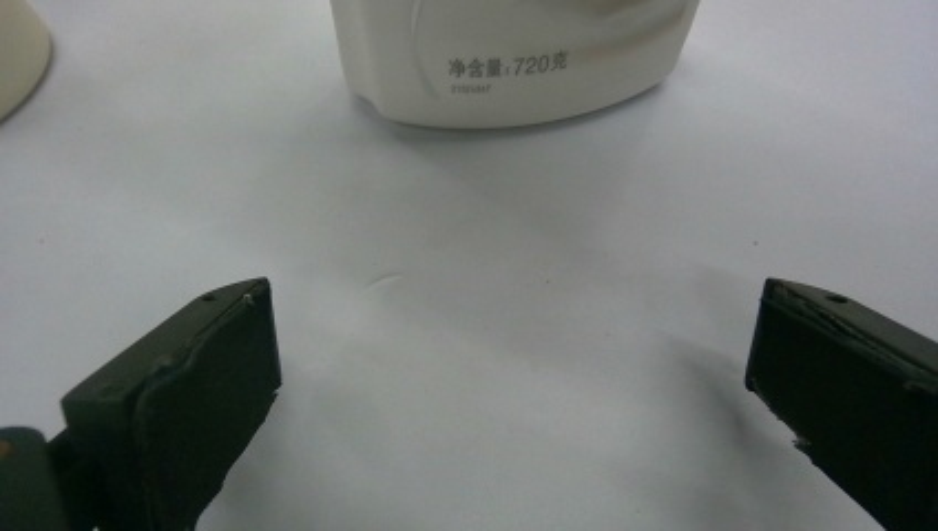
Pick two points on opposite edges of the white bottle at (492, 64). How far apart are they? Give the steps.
Actual size ≈ 9.7 cm
Edges: (344, 64), (675, 64)
Apparent size = 675 - 344 = 331 px
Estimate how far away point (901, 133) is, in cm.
13.7
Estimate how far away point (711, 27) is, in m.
0.16
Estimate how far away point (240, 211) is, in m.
0.13
